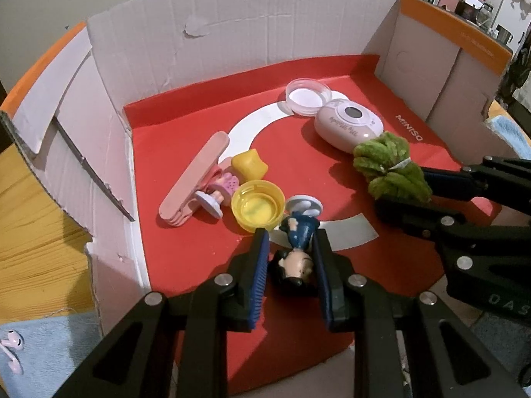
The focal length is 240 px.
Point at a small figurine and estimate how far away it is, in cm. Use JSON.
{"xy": [296, 252], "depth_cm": 10.7}
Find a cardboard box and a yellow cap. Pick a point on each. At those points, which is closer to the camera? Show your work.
Cardboard box: at (251, 25), depth ~ 15.4 cm
Yellow cap: at (257, 210), depth ~ 13.3 cm
Depths: 13.3 < 15.4
Closer: yellow cap
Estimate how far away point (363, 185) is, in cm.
15.8
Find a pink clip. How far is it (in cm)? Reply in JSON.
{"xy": [194, 179], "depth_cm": 12.5}
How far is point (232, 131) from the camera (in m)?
0.177
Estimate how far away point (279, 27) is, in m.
0.165
